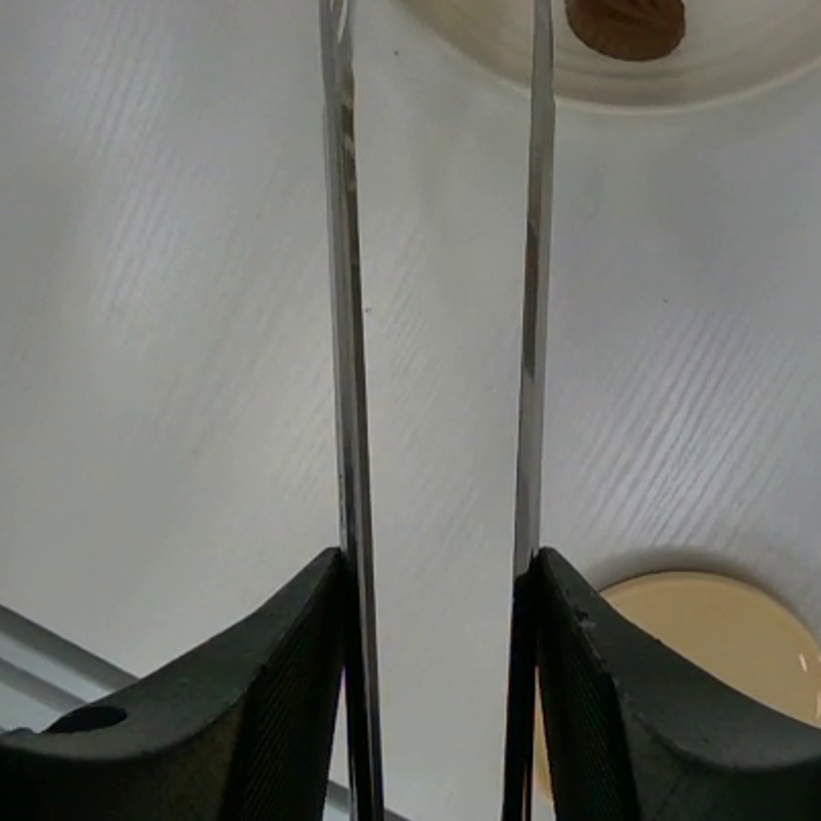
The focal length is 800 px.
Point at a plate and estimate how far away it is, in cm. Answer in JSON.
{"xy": [773, 15], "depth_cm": 24.0}
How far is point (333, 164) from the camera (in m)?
0.265
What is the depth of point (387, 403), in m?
0.284
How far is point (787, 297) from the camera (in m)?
0.266
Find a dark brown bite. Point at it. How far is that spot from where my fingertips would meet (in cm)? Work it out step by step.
Where the fingertips would meet: pixel (437, 558), depth ≈ 14.9 cm
Dark brown bite: pixel (623, 9), depth ≈ 22.9 cm
Forward = object depth - fingertip depth = 22.9 - 14.9 = 8.0 cm
Right of the fingertips ≈ 5.2 cm
Down from the fingertips ≈ -14.8 cm
Distance = sqrt(forward^2 + right^2 + down^2) = sqrt(8.0^2 + 5.2^2 + (-14.8)^2) = 17.6 cm
